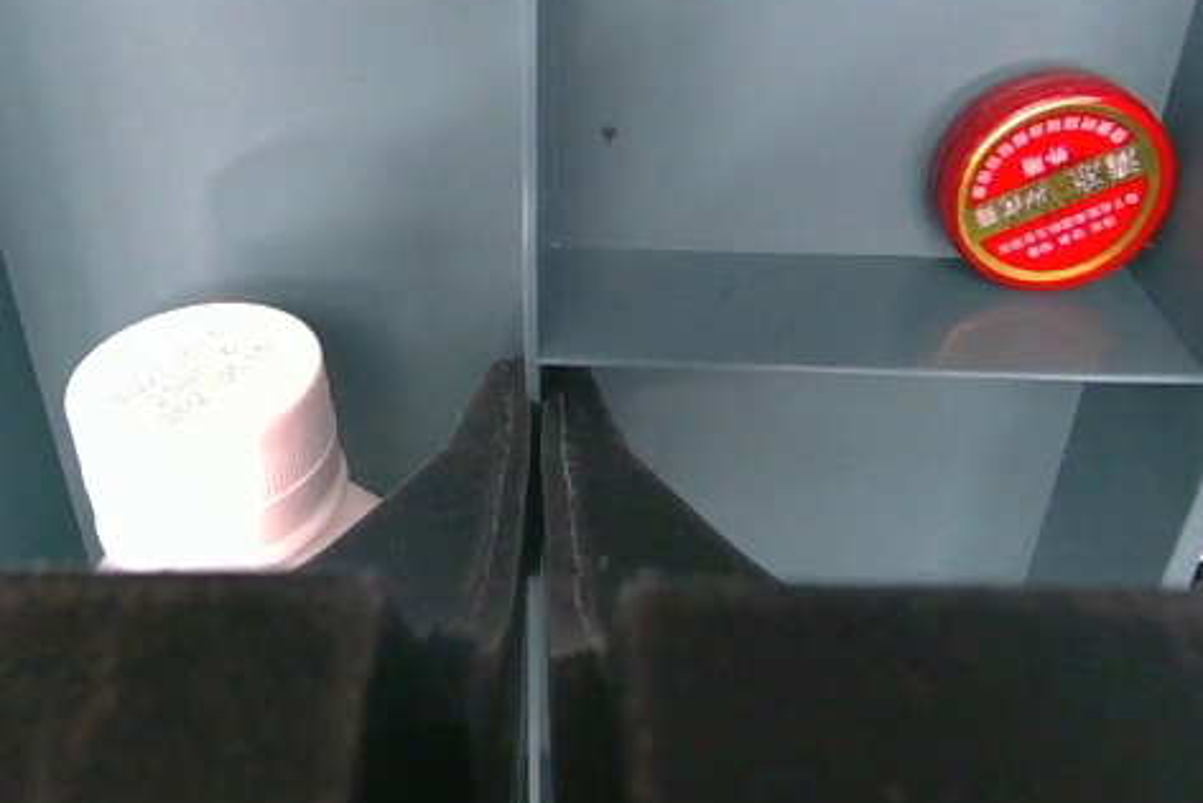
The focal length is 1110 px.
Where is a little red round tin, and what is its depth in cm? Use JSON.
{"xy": [1056, 172], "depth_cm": 12.9}
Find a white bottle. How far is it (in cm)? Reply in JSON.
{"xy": [223, 490], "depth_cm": 12.1}
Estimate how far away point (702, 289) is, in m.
0.14
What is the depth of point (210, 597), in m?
0.03
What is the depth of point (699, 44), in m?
0.13
